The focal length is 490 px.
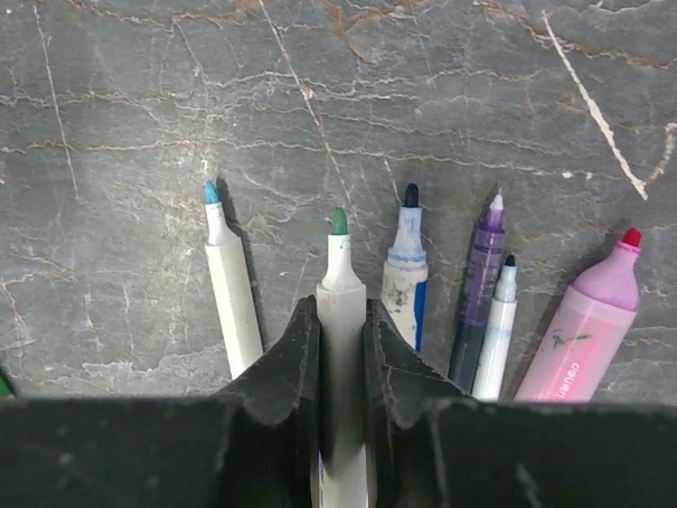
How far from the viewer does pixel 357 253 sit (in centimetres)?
17.0

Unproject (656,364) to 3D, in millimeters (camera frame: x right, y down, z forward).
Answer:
(117, 41, 174)

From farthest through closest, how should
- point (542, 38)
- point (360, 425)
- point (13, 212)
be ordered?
point (13, 212), point (542, 38), point (360, 425)

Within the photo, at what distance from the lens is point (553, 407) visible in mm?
34

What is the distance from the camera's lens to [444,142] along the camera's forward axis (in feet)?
0.516

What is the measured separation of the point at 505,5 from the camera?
14.5 centimetres

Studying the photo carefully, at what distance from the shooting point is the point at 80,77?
6.29 inches

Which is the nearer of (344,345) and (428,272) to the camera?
(344,345)

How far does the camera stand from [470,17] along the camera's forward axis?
0.480 ft

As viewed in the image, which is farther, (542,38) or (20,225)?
(20,225)

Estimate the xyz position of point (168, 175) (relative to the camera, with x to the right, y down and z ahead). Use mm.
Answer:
(-58, -27, 167)

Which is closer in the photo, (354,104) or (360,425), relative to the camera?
(360,425)

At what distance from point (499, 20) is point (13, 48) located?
0.155 metres

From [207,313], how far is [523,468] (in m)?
0.161

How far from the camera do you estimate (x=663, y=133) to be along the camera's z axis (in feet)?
0.497

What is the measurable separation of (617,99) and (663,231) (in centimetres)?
4.8

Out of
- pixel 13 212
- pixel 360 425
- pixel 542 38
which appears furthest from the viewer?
pixel 13 212

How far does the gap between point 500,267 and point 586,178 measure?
41 millimetres

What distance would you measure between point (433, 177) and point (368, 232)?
29 millimetres

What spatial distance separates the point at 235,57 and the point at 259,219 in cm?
5.3

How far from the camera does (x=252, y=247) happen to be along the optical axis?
172 millimetres

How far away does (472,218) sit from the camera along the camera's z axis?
0.538 ft

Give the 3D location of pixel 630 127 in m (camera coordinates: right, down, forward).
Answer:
(0.094, -0.041, 0.152)
